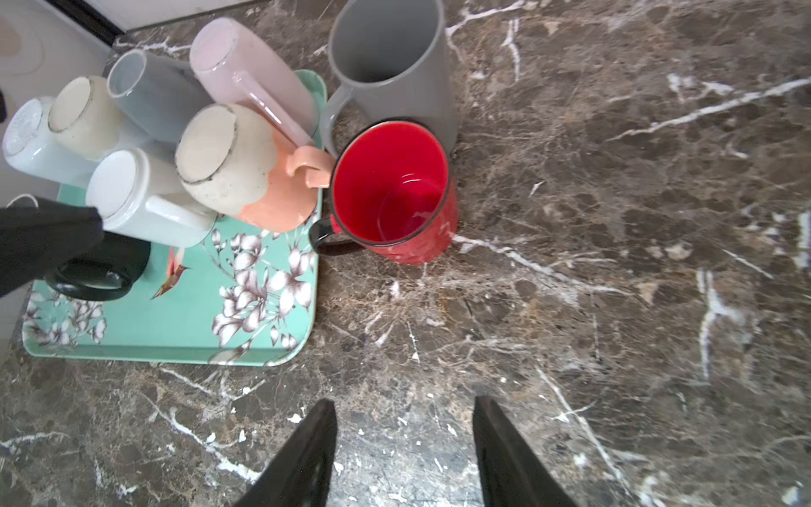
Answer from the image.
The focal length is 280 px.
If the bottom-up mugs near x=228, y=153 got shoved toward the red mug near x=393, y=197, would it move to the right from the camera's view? yes
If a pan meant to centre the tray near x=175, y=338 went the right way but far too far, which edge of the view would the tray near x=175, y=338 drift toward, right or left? right
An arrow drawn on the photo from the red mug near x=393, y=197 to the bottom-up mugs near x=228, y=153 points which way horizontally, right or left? left
